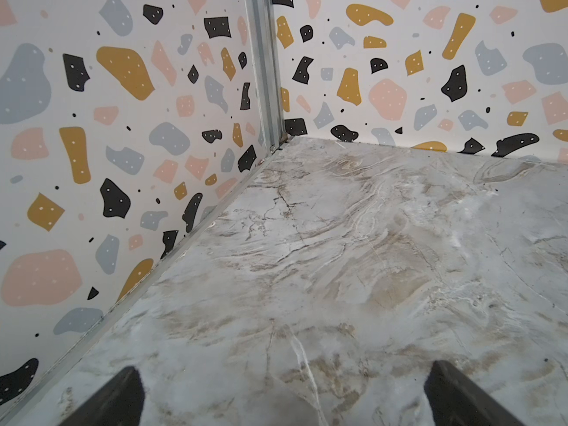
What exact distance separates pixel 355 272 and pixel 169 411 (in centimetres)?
18.0

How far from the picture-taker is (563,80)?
36.9 cm

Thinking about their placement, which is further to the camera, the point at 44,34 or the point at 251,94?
the point at 251,94

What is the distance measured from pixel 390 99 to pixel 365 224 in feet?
0.79

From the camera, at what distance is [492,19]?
36.8 cm

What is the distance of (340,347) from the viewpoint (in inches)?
8.60

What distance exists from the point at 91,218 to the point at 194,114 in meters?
0.18

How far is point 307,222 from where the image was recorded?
336 mm

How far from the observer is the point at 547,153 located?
415 mm

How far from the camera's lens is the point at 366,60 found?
1.474 ft

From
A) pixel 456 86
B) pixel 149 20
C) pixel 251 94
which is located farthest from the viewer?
pixel 251 94

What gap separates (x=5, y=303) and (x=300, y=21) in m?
0.49

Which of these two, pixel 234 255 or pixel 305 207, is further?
pixel 305 207

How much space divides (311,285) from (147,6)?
32.4 cm

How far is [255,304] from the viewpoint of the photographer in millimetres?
256

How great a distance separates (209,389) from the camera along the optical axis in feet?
0.67

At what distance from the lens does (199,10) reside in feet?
1.24

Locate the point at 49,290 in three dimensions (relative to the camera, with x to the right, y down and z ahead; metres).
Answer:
(-0.221, 0.068, 0.274)

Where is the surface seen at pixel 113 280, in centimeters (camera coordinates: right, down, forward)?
(-19.3, 7.2, 33.0)

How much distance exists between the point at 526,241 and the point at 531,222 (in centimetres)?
3.2

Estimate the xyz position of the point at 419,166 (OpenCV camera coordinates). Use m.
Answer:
(0.188, -0.059, 0.407)

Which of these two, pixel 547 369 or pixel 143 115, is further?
pixel 143 115

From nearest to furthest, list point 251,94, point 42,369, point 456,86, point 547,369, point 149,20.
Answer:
1. point 547,369
2. point 42,369
3. point 149,20
4. point 456,86
5. point 251,94
